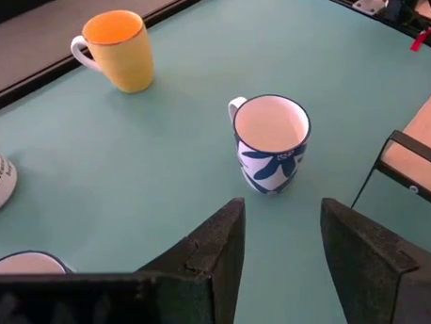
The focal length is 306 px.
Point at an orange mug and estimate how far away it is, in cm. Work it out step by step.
Pixel: (119, 49)
Opposite edges: (103, 74), (141, 19)
Size in the image = √((141 − 103)² + (74 − 19)²) = 67 px
Real size ≈ 10.2 cm
Depth = focal length × real size ÷ size in the image = 306 × 10.2 ÷ 67 = 46.6 cm
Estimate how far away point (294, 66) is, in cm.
54.4
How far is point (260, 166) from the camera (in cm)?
33.1
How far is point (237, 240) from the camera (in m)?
0.086
